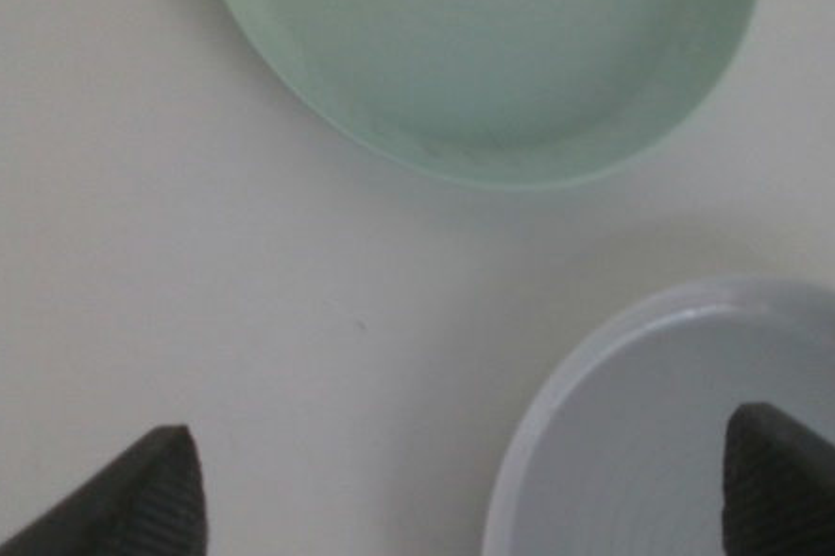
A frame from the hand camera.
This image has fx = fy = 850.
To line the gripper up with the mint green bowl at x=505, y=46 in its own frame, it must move 36 millimetres up.
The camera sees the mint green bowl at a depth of 296 millimetres.
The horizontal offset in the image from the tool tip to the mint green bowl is 18 millimetres right.
